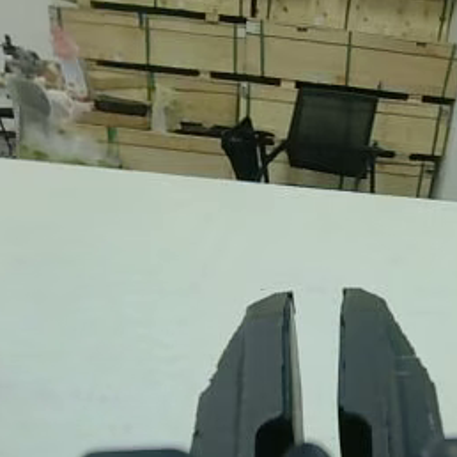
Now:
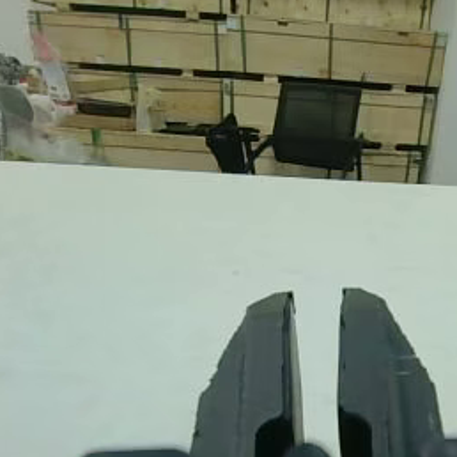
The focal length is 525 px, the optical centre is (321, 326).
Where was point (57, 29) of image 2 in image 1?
[77, 25]
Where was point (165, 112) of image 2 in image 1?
[180, 112]
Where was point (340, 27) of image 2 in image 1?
[359, 35]
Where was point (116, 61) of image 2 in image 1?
[134, 59]
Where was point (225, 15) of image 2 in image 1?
[245, 18]
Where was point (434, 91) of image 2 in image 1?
[450, 102]
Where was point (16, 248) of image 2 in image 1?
[37, 255]
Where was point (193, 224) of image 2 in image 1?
[212, 235]
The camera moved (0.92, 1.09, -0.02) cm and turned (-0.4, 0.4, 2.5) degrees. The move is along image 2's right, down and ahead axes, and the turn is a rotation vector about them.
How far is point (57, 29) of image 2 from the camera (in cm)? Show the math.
Same point in image 1: (77, 25)
Lens distortion: small
With the camera's turn undone = (77, 25) rotated by (0.4, -0.4, -2.5) degrees = (58, 30)
Shift in x = 58 - 57 = 1 px, too small to triangulate
Depth ≈ 278.9 cm
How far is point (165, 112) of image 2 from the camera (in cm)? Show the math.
Same point in image 1: (180, 112)
Lens distortion: small
With the camera's turn undone = (180, 112) rotated by (0.4, -0.4, -2.5) degrees = (166, 114)
Shift in y = 114 - 112 = 2 px, too small to triangulate
Depth ≈ 290.2 cm
